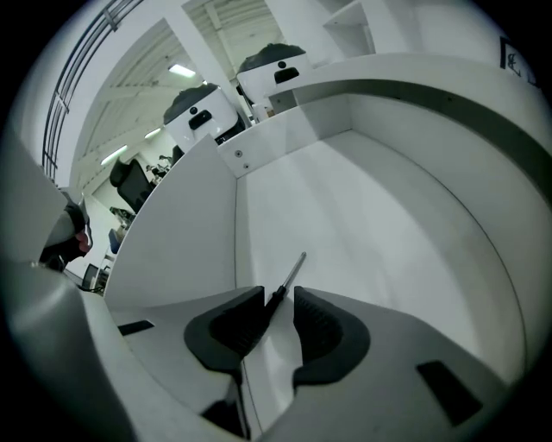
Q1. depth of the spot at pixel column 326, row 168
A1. approx. 190 mm

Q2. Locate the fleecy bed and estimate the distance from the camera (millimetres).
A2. can't see any fleecy bed

